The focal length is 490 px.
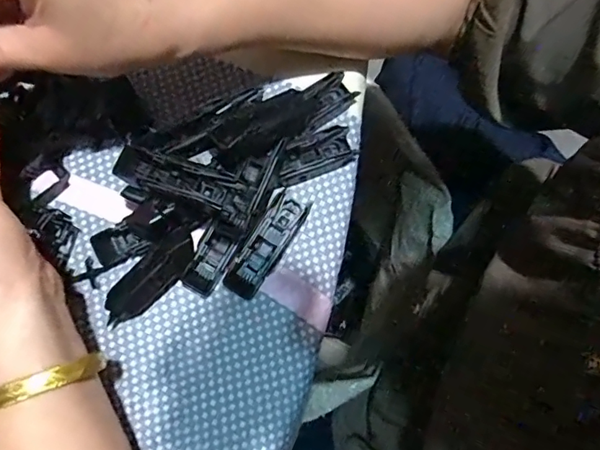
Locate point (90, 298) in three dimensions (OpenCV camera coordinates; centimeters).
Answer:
(-12.3, 4.3, 28.9)

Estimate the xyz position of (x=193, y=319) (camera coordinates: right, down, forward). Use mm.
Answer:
(-62, 55, 286)

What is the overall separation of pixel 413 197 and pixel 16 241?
0.449 metres

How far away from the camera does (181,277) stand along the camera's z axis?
284 millimetres

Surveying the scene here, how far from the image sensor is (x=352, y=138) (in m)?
0.312

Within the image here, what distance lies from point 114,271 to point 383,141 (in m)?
0.374

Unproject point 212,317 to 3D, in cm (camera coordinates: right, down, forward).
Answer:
(-5.1, 5.4, 28.6)

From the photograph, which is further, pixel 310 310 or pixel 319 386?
pixel 319 386

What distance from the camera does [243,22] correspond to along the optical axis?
249mm

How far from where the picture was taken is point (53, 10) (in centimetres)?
20.6

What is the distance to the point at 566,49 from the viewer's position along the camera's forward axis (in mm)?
270

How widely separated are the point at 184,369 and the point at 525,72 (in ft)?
0.862

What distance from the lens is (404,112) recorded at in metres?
0.552

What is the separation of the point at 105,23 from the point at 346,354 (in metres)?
0.673

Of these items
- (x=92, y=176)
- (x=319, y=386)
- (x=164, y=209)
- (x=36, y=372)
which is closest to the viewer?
(x=36, y=372)

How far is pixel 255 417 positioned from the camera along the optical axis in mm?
273

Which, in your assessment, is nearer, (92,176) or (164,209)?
(164,209)

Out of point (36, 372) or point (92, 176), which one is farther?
point (92, 176)

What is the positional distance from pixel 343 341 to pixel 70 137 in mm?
615

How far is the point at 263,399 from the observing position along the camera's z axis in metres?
0.275

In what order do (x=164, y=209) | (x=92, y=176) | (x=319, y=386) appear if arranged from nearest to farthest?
(x=164, y=209)
(x=92, y=176)
(x=319, y=386)

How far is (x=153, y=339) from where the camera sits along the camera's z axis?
0.284 meters

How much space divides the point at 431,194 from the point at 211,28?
0.370 m
